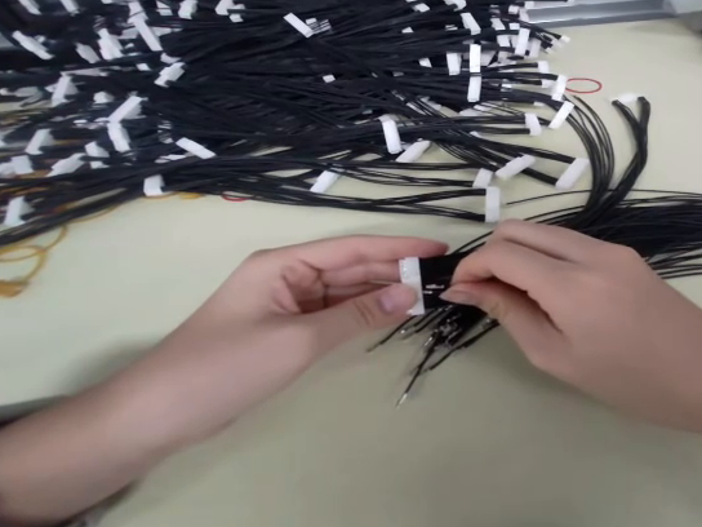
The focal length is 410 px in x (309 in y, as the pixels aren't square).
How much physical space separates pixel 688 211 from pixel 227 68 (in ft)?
1.24

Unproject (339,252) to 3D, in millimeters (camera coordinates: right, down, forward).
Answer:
(-4, -7, 181)

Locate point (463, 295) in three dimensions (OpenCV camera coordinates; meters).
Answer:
(0.046, 0.018, 0.170)

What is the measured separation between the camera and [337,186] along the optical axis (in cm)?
28.3

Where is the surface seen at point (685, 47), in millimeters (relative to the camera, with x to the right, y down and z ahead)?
(335, -286, 294)

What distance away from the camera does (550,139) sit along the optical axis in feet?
0.86

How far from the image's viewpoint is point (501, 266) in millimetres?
146

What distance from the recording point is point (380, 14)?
1.011ft

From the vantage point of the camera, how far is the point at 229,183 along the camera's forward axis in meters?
0.31

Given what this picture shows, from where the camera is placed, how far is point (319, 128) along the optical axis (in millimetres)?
318

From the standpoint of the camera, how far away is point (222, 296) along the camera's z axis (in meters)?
0.18

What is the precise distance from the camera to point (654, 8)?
0.34 meters

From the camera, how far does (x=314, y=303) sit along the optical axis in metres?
0.20
